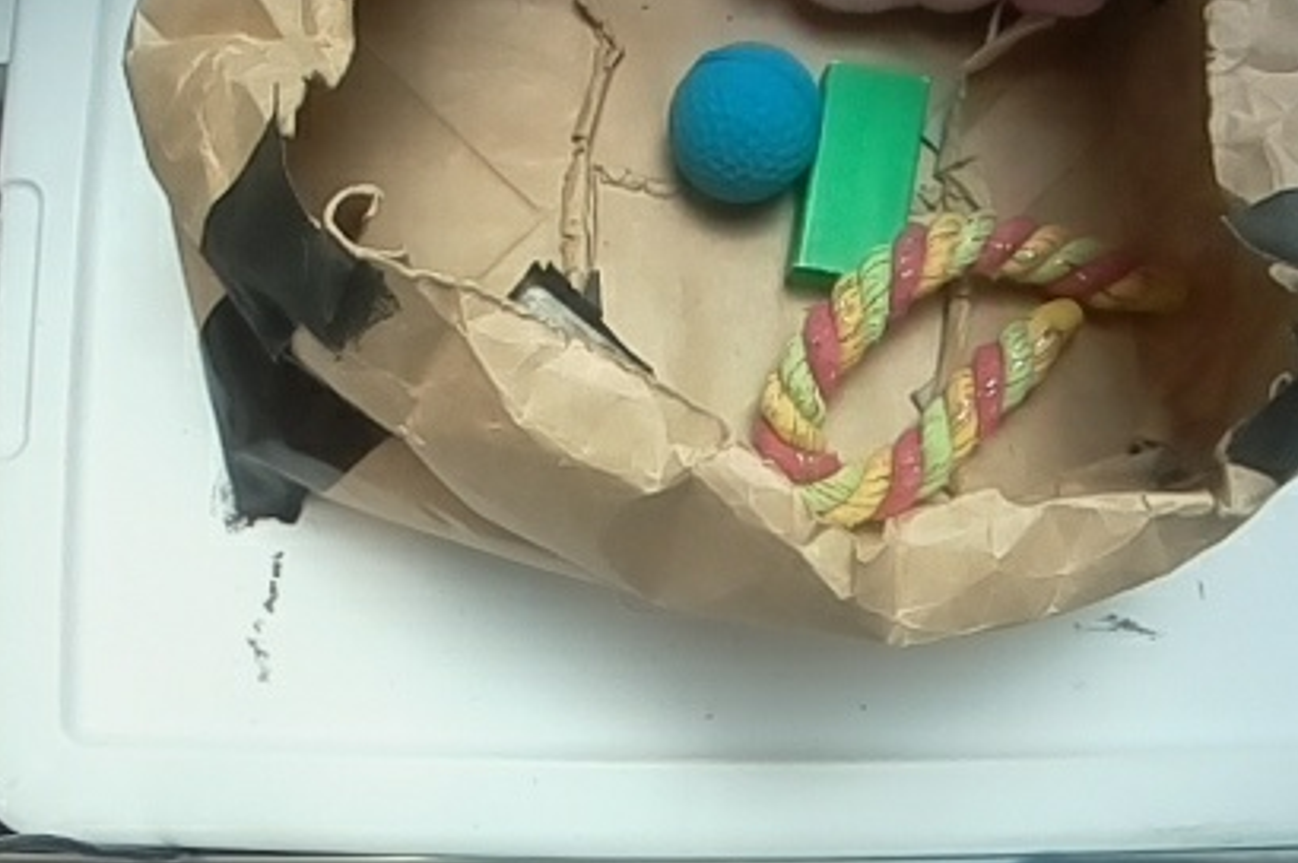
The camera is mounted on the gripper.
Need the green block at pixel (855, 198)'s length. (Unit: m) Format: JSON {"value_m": 0.059}
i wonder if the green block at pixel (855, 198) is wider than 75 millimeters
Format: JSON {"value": false}
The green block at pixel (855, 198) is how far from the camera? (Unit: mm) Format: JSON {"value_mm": 288}
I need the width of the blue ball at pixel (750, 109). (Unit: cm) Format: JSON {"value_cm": 4.0}
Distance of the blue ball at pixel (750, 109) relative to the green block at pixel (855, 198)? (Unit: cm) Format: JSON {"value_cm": 3.9}
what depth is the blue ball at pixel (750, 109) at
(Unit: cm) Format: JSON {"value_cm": 27.6}
